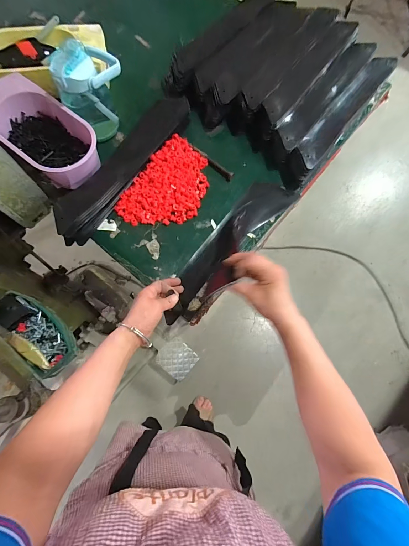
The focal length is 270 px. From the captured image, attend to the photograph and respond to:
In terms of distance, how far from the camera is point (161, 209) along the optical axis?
0.601m

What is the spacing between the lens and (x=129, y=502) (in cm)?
26.7

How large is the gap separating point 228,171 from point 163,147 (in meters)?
0.162

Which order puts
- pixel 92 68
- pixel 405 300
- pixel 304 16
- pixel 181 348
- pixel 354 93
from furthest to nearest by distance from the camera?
1. pixel 405 300
2. pixel 181 348
3. pixel 304 16
4. pixel 354 93
5. pixel 92 68

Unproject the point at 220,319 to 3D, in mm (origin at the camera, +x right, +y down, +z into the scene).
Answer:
(79, 225, 1309)

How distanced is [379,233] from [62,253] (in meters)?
1.691

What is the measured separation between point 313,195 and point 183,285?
48.06 inches

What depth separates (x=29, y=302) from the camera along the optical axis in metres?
0.538

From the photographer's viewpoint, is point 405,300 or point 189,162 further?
point 405,300

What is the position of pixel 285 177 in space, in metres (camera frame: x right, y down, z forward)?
(0.192, -0.226, 0.642)

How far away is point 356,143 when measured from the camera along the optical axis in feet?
5.046

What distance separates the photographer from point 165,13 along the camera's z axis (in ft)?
2.739

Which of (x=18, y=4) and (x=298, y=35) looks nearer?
(x=298, y=35)

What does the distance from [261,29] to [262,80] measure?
192mm

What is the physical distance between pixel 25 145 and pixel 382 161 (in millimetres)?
1738

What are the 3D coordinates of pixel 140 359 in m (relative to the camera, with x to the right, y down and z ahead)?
(-0.297, 0.399, 1.255)

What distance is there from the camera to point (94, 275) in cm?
130.6

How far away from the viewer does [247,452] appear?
3.866 feet

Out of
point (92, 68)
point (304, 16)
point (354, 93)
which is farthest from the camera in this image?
point (304, 16)

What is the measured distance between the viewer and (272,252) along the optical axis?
1.398 metres

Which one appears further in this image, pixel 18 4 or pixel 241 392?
pixel 241 392

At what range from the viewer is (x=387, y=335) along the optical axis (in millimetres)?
1306

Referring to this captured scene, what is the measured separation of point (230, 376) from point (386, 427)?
0.715 meters
